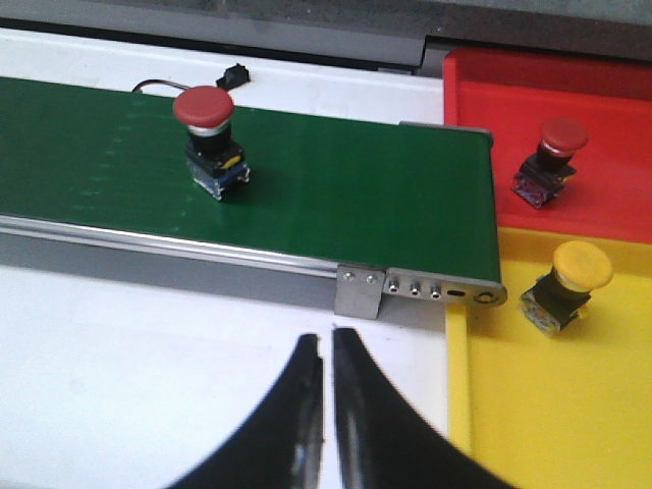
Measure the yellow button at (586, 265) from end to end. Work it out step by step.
Physical size ≈ 3.7 cm
Opposite edges: (553, 265), (611, 265)
Apparent size = 611 - 553 = 58 px
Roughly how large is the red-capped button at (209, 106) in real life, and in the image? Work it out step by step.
Physical size ≈ 3.7 cm
Opposite edges: (173, 106), (233, 106)
Apparent size = 233 - 173 = 60 px
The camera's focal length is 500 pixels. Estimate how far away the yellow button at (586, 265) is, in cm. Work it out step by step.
Distance from the camera = focal length * physical size / apparent size = 500 * 3.7 / 58 = 31.9 cm
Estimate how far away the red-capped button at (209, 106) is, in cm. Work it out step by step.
Distance from the camera = focal length * physical size / apparent size = 500 * 3.7 / 60 = 30.8 cm
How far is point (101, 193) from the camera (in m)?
0.370
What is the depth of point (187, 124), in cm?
32.1
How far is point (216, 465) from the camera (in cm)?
6.6
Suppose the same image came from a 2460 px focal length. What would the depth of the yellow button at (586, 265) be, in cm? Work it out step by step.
Distance from the camera = focal length * physical size / apparent size = 2460 * 3.7 / 58 = 156.9 cm
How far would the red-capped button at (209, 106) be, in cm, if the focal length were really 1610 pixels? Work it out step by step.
Distance from the camera = focal length * physical size / apparent size = 1610 * 3.7 / 60 = 99.3 cm
